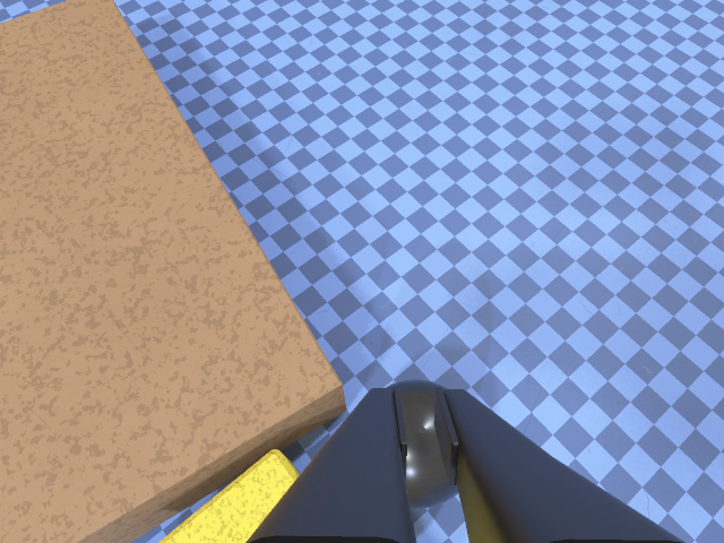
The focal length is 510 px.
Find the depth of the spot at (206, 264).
0.197 metres.
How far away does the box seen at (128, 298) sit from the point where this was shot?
0.191 metres.
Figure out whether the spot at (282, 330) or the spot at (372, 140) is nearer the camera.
The spot at (282, 330).
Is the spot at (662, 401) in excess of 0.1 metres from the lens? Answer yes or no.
Yes.
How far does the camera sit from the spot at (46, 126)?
0.231 metres.
